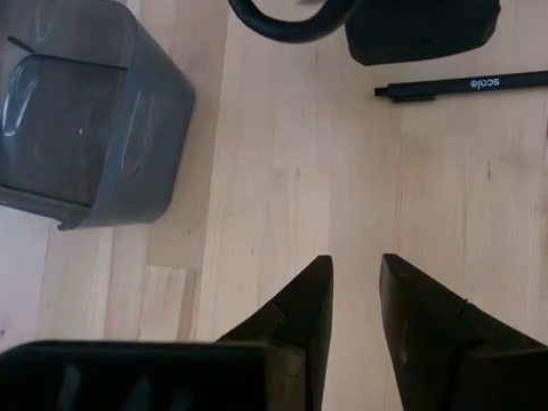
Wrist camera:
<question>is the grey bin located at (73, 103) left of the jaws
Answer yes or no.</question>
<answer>Yes.</answer>
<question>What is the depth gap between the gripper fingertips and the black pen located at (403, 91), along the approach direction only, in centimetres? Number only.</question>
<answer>17.7</answer>
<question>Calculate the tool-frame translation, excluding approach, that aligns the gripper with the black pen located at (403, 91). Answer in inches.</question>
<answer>right by 1.9 and up by 1.8</answer>
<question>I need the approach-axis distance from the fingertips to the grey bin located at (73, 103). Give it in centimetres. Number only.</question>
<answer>22.8</answer>
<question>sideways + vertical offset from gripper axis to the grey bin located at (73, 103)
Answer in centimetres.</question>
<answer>left by 22.4 and up by 3.4</answer>
